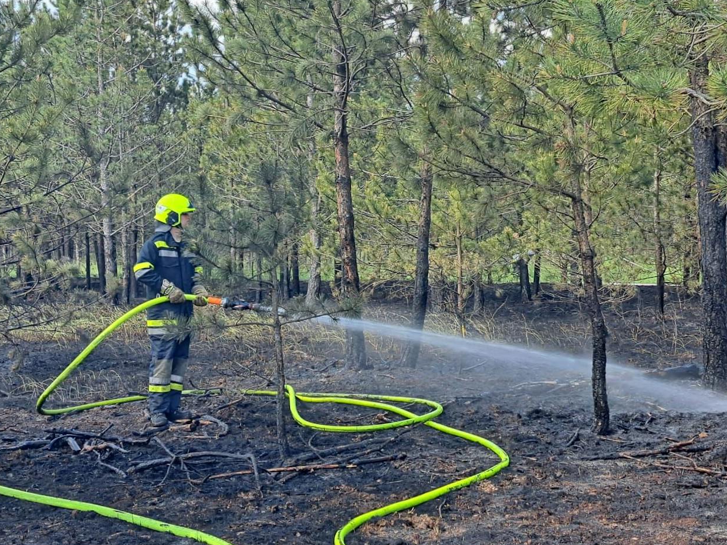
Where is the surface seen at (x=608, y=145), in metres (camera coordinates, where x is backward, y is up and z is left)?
(-10.60, 1.63, -3.14)

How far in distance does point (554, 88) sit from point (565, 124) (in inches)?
77.9

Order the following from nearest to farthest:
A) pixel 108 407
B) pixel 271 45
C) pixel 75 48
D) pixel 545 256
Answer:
pixel 108 407 < pixel 271 45 < pixel 545 256 < pixel 75 48

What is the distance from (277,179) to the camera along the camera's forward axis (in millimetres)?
5865

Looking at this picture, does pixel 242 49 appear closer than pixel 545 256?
Yes

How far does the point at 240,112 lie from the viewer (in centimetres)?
999

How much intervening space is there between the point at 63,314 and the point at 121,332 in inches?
160

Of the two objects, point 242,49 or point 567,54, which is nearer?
point 567,54

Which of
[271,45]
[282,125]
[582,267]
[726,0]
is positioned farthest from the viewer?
[282,125]

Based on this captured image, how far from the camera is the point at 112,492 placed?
18.0 ft

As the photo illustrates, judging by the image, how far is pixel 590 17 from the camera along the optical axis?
152 inches

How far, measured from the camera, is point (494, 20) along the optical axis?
7.41 metres

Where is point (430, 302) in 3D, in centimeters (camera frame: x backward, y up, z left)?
(-1772, -65, -146)

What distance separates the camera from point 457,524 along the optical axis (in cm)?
474

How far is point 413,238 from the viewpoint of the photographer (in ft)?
43.3

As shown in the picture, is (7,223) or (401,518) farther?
(7,223)

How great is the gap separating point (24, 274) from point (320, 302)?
227 inches

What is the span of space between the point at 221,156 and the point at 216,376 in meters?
9.52

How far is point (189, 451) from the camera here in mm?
6404

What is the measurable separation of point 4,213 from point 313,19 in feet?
14.5

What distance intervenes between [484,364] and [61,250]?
73.4ft

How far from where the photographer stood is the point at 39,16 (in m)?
9.43

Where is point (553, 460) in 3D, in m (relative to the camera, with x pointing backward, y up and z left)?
(-6.06, -1.40, -1.41)
